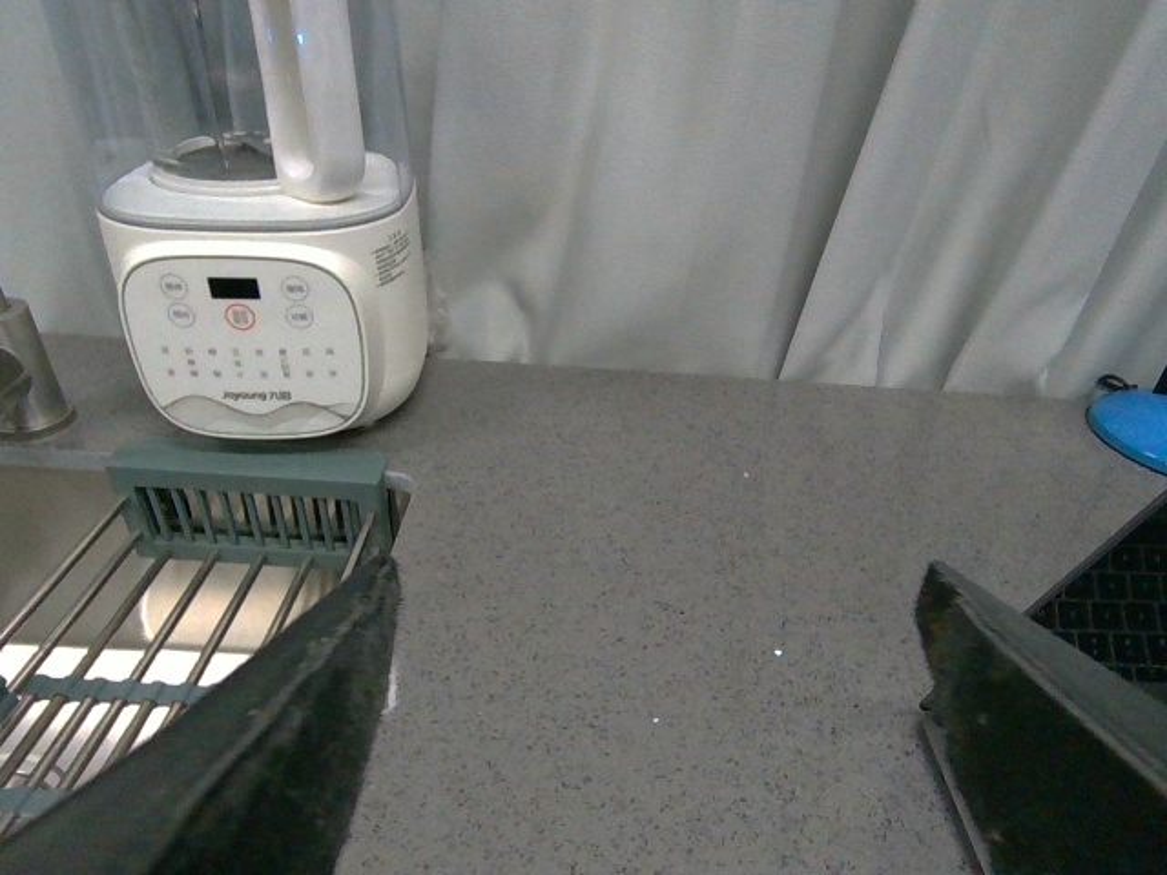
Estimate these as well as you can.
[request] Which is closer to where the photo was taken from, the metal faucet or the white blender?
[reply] the white blender
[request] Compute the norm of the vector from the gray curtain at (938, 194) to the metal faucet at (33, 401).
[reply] 72.5 cm
